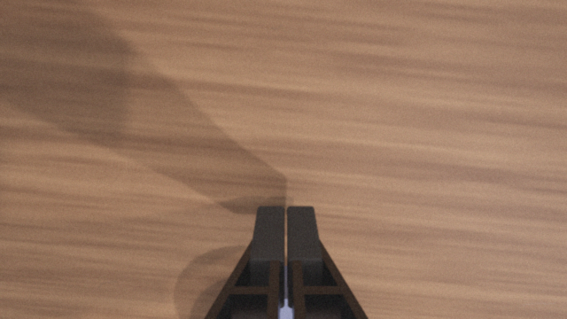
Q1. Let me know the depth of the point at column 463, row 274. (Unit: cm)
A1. Approximately 14.3cm.

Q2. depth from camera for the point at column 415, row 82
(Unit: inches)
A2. 4.4in, roughly.

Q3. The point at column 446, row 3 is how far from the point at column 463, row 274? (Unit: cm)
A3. Somewhere around 11.3cm.

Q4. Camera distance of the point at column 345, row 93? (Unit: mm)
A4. Roughly 114mm.

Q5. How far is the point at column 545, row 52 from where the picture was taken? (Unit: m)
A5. The depth is 0.107m.

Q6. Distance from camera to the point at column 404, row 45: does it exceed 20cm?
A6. No.

